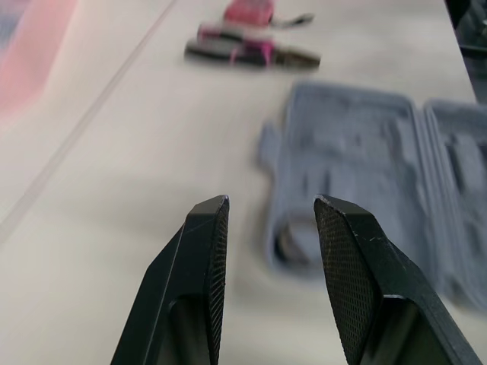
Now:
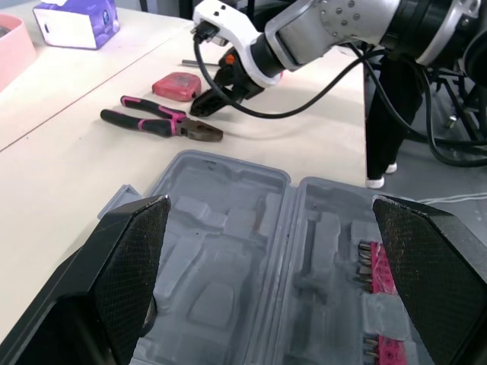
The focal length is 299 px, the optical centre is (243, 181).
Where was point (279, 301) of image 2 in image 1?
[452, 221]
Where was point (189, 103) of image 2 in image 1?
[267, 27]
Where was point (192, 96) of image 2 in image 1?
[269, 19]
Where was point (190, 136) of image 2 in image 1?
[287, 65]
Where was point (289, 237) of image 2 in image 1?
[437, 161]
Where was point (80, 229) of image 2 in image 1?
[222, 171]
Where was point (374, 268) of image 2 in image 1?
out of view
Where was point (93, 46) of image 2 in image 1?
out of view
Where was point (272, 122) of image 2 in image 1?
[363, 43]
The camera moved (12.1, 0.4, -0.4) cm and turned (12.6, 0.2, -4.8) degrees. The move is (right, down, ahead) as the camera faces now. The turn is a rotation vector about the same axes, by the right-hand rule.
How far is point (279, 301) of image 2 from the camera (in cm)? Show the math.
Same point in image 1: (452, 221)
Lens distortion: small
Corrected for the turn = (452, 221) rotated by (-12.6, -0.2, 4.8) degrees = (456, 310)
Disparity in x = 456 − 279 = 177 px
Pixels from centre = 456 − 243 = 213 px
Depth = (focal length × move right − pixels from centre × move ahead) / disparity = (299 × 12.1 − 213 × (-0.4)) / 177 = (3617.9 − (-85.2)) / 177 = 3703.1 / 177 = 20.9 cm
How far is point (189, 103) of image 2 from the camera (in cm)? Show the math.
Same point in image 1: (267, 27)
Lens distortion: small
Corrected for the turn = (267, 27) rotated by (-12.6, -0.2, 4.8) degrees = (273, 105)
Disparity in x = 273 − 189 = 84 px
Pixels from centre = 273 − 243 = 30 px
Depth = (focal length × move right − pixels from centre × move ahead) / disparity = (299 × 12.1 − 30 × (-0.4)) / 84 = (3617.9 − (-12)) / 84 = 3629.9 / 84 = 43.2 cm
